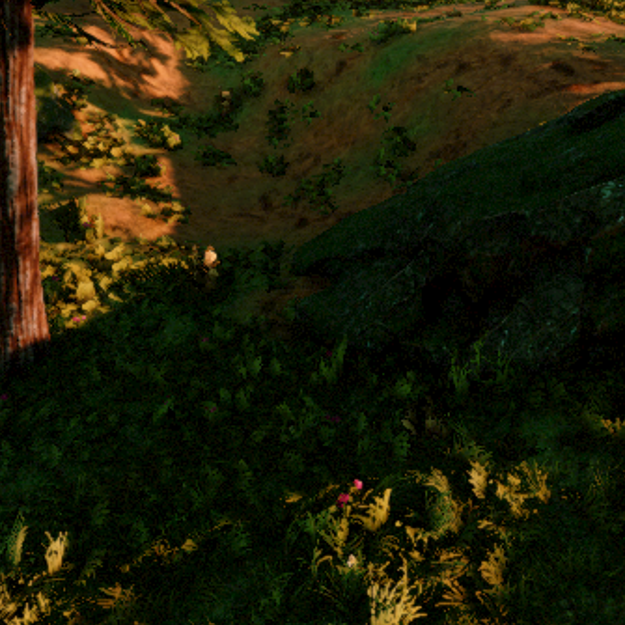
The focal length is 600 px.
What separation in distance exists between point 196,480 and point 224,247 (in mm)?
5307

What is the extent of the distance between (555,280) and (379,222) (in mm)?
3944

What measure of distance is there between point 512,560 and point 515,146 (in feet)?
13.5

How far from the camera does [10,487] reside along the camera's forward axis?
5.83 metres

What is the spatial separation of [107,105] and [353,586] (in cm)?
1155

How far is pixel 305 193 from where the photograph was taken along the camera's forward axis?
10840 millimetres

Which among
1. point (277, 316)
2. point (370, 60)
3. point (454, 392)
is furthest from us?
point (370, 60)

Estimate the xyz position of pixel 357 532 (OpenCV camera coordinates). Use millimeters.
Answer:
(329, 1410, 4290)

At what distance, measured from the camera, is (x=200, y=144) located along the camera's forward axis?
1257 centimetres

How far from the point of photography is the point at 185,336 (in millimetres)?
7662

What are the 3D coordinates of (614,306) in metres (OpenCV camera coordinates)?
(2.33, -0.05, 4.42)

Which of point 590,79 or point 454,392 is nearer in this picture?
point 454,392

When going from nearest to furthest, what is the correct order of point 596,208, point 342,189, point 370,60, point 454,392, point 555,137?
point 596,208 < point 454,392 < point 555,137 < point 342,189 < point 370,60

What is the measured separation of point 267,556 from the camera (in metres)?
4.31

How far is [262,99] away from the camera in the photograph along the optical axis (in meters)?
13.6

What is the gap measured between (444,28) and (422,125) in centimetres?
284

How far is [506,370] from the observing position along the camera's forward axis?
4762mm

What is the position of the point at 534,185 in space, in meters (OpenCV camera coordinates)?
(1.90, -1.09, 4.81)

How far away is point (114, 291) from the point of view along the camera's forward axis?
27.9 feet

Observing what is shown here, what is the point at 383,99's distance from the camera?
11.1m

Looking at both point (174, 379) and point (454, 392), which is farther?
point (174, 379)

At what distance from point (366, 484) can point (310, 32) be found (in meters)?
12.8

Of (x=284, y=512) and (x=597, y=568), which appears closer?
(x=597, y=568)
